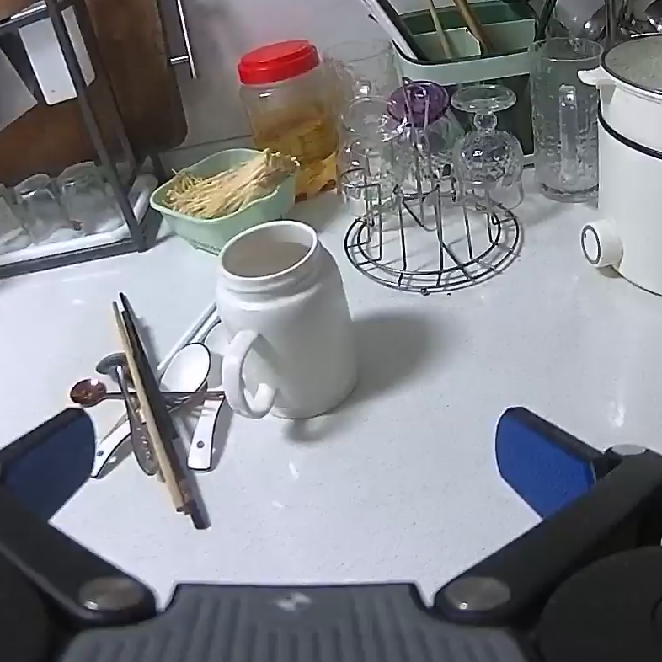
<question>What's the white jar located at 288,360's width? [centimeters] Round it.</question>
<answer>9 centimeters wide.</answer>
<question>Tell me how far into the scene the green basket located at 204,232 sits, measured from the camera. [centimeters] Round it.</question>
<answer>Close to 61 centimeters.</answer>
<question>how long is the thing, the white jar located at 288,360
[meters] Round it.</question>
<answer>close to 0.14 meters</answer>
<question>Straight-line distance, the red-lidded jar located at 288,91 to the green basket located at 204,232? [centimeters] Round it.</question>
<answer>About 18 centimeters apart.</answer>
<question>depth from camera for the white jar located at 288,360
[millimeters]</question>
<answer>409 millimeters or so.</answer>
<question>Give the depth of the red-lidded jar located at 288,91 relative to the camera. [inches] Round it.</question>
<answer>Around 26 inches.</answer>
